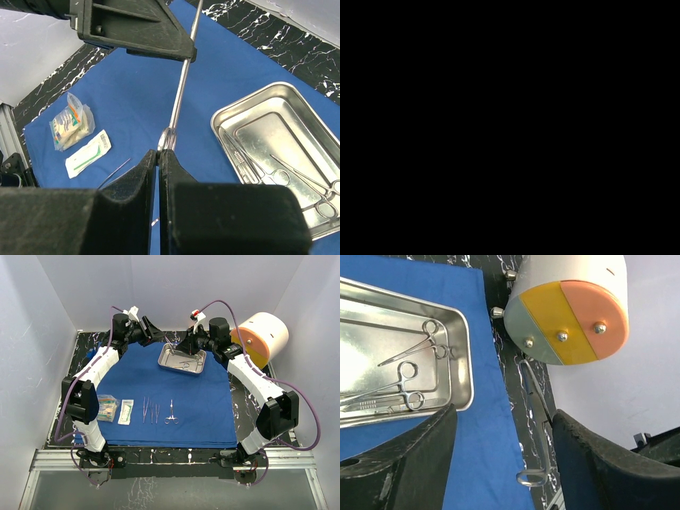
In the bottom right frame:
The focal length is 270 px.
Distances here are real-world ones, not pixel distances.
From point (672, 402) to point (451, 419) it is 711 mm.
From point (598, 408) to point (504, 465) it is 376 mm.
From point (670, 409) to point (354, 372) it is 715 mm.
